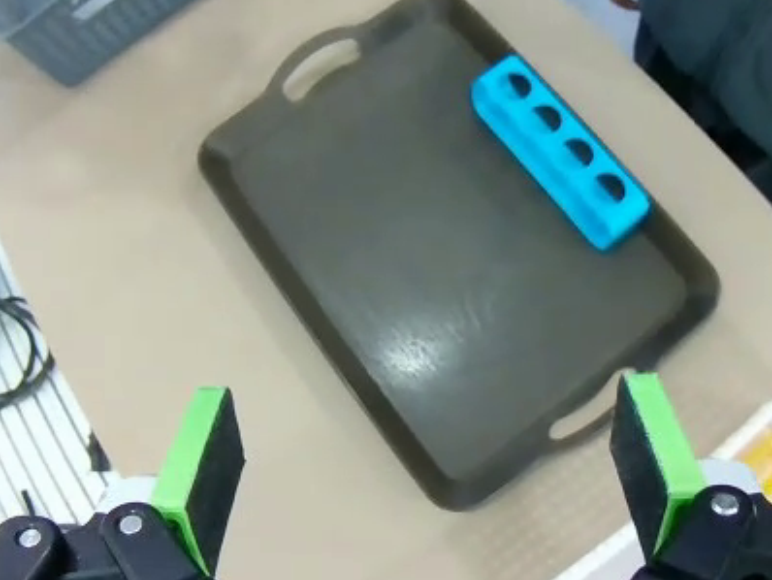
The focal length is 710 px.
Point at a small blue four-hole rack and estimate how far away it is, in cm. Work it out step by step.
Position in the image: (561, 152)
Opposite edges: (484, 71), (631, 231)
Apparent span = √((631 - 484)² + (231 - 71)²) = 217 px
Physical span ≈ 17.5 cm
Depth = focal length · physical span / apparent span = 710 · 17.5 / 217 = 57.3 cm
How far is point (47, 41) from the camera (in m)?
0.61
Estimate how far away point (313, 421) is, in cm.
55.3
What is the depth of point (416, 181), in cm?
60.8
